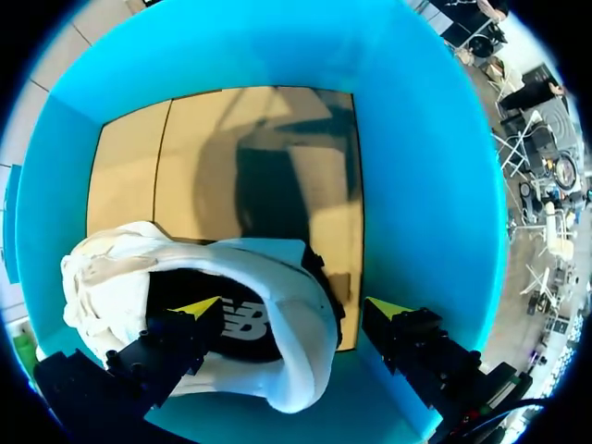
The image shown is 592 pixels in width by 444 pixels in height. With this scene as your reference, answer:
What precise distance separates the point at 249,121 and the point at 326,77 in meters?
0.09

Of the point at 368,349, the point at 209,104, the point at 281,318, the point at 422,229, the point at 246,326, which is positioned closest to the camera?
the point at 281,318

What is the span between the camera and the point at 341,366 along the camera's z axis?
5.86 inches

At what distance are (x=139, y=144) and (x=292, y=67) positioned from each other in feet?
0.63

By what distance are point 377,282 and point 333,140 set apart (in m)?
0.14

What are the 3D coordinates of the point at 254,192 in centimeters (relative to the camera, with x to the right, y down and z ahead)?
(-3.6, -3.0, 17.2)

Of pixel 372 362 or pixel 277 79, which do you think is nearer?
pixel 372 362

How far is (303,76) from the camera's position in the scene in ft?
0.52

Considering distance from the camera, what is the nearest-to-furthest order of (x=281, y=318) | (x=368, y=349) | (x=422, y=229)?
(x=281, y=318) → (x=422, y=229) → (x=368, y=349)

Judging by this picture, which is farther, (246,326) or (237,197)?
(237,197)

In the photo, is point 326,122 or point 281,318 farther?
point 326,122

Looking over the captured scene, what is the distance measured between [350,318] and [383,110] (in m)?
0.19

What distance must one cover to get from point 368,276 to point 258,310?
10.1cm

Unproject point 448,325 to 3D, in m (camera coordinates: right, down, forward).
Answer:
(0.074, 0.048, 0.064)

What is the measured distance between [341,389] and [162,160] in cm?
27.8

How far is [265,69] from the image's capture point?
147 mm

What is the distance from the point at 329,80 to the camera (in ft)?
0.53

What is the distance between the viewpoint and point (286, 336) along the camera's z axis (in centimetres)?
6.1

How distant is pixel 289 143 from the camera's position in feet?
0.57

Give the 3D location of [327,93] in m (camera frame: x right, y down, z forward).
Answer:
(0.037, -0.146, 0.178)

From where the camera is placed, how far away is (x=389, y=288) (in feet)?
0.42

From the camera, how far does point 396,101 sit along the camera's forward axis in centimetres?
10.3

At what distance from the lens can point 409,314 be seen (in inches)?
2.75
